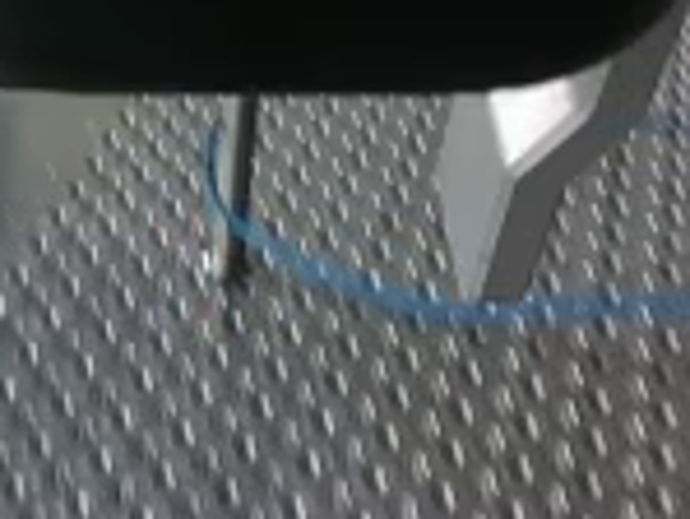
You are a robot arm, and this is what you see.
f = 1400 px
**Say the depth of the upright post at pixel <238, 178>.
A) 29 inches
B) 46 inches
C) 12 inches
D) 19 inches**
D)

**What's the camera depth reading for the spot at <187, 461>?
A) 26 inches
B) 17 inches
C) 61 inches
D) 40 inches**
B)

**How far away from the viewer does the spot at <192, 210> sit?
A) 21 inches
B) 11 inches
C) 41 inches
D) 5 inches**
A)

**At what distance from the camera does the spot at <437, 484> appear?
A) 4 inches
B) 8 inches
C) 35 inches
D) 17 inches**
D)

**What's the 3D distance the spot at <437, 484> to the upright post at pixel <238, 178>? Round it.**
5 inches.

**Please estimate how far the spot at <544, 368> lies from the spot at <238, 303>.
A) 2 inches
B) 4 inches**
B)

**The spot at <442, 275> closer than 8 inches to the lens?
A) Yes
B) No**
B)

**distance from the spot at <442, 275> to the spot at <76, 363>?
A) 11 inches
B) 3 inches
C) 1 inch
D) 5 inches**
D)

